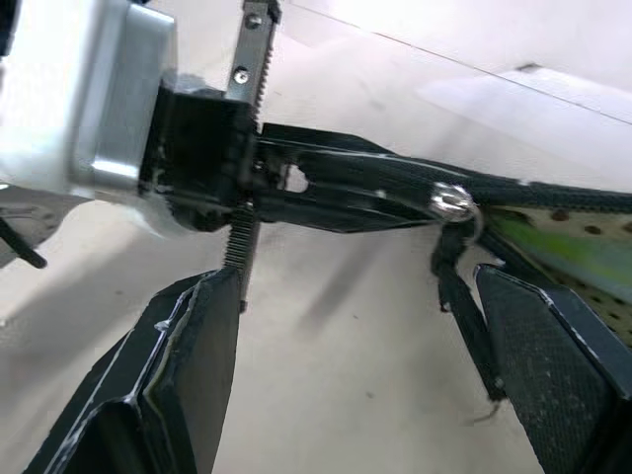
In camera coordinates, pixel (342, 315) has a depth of 18 centimeters.
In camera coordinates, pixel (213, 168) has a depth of 11 centimeters.
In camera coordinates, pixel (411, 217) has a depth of 12 centimeters.
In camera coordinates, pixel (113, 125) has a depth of 9 centimeters.
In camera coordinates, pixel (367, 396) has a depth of 16 centimeters.
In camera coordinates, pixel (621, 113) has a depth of 20 centimeters.
